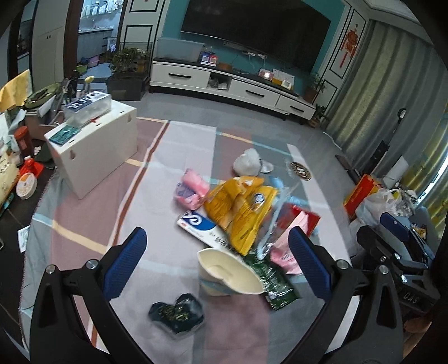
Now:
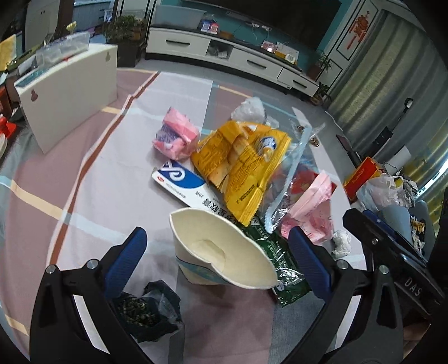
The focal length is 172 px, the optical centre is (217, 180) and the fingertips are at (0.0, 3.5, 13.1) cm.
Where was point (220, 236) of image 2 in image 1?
[227, 263]
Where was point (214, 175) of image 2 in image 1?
[222, 221]
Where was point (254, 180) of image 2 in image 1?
[249, 225]
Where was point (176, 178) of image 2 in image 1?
[195, 223]
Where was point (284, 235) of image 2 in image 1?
[273, 260]
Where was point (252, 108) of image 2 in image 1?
[249, 160]
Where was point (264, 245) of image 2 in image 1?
[259, 267]
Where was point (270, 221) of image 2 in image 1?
[261, 251]
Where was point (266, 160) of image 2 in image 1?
[257, 212]
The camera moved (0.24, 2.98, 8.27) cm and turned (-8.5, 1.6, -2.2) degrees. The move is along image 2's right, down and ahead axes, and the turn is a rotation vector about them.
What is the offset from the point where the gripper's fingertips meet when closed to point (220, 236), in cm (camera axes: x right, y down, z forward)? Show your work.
In image 1: (227, 263)
Lens distortion: small
Corrected for the turn = (227, 263) rotated by (8.5, -1.6, 2.2) degrees = (219, 234)
Disparity in y = 234 − 236 = -2 px, too small to triangulate
Depth by eye ≈ 11.8 cm
Right of the camera ≈ 0.2 cm
Down from the camera ≈ 4.0 cm
Offset = (right, down, depth) − fingertips = (0.2, 4.0, 11.8) − (0.0, 3.5, 13.1) = (0.2, 0.5, -1.3) cm
Between the fingers? yes
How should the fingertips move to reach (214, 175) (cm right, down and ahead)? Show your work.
In image 1: (222, 221)
Lens distortion: small
Corrected for the turn = (222, 221) rotated by (8.5, -1.6, 2.2) degrees = (216, 195)
Disparity in y = 195 − 175 = 20 px
Pixels from centre = 195 − 180 = 15 px
Depth = (focal length × move down − pixels from centre × move ahead) ÷ disparity = (172 × 2.98 − 15 × 8.27) ÷ 20 = (512.56 − 124.05) ÷ 20 = 388.51 ÷ 20 = 19.4 cm
Right of the camera = (x − centre x) × depth ÷ focal length = (214 − 217) × 19.4 ÷ 172 = -0.3 cm
Down from the camera = (y − centre y) × depth ÷ focal length = (175 − 180) × 19.4 ÷ 172 = -0.6 cm
Offset = (right, down, depth) − fingertips = (-0.3, -0.6, 19.4) − (0.0, 3.5, 13.1) = (-0.3, -4.1, 6.3) cm
Between the fingers? no
